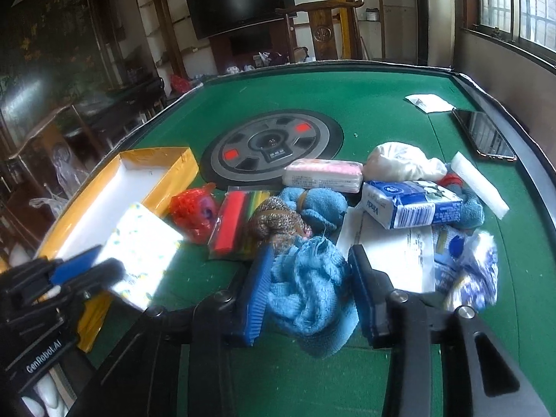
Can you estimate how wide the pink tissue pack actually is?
2.9 cm
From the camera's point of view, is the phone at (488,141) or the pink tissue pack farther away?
the phone
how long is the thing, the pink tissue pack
7.7 cm
